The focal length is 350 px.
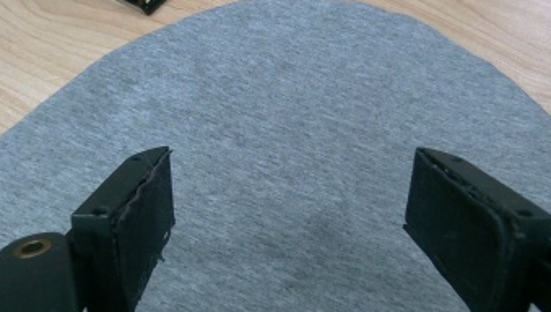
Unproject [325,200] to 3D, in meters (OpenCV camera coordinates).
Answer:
(0.020, 0.018, 0.141)

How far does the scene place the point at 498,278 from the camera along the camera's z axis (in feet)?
0.225

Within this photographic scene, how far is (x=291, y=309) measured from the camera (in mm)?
122

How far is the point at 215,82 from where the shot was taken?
16.0cm

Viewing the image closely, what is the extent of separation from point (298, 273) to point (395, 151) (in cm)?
6.7

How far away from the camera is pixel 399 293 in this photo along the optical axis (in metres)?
0.128

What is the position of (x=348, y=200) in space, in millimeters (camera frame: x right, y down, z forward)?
(29, 18, 142)

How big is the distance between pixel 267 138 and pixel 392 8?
0.114 m

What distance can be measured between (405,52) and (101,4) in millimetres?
161

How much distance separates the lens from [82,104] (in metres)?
0.148

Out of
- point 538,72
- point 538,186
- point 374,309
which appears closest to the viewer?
point 374,309

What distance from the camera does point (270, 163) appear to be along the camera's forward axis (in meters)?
0.146

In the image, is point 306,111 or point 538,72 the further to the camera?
point 538,72

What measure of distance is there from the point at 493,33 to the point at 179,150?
0.592ft

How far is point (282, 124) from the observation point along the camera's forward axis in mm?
155

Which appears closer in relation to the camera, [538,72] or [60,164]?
[60,164]

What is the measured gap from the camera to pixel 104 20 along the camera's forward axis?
0.178 meters
